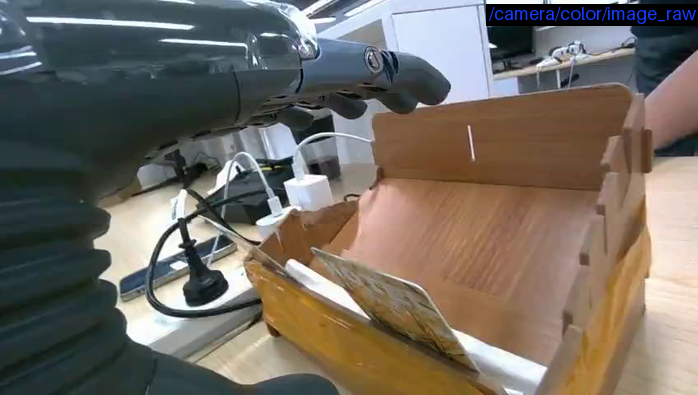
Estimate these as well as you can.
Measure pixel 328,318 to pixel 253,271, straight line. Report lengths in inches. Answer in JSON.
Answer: {"estimate_in": 3.4}
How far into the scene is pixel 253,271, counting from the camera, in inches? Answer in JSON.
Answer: {"estimate_in": 9.5}
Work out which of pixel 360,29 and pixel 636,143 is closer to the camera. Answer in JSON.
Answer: {"estimate": "pixel 636,143"}
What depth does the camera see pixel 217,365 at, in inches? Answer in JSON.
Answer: {"estimate_in": 10.3}
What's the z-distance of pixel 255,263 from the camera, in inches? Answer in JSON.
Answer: {"estimate_in": 9.5}
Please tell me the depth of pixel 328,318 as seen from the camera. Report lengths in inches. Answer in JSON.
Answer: {"estimate_in": 7.0}
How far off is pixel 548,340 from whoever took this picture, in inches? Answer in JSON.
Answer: {"estimate_in": 6.3}
